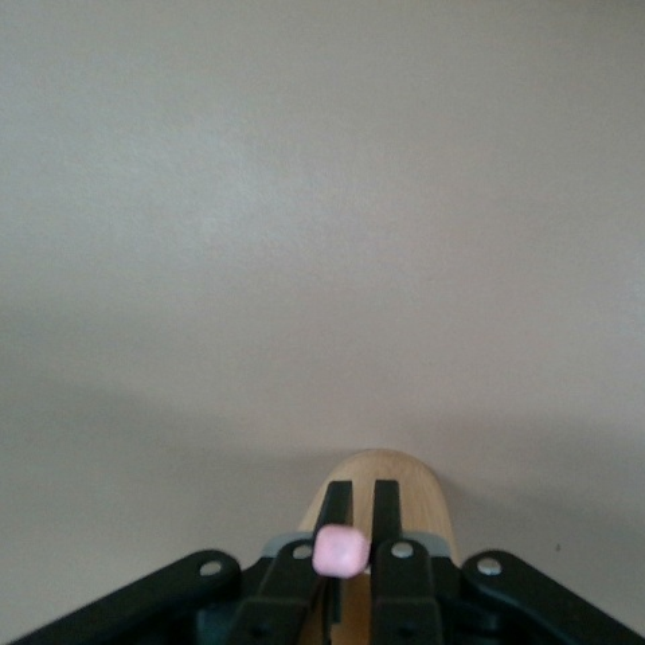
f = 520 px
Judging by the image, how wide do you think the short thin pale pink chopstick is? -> about 0.013 m
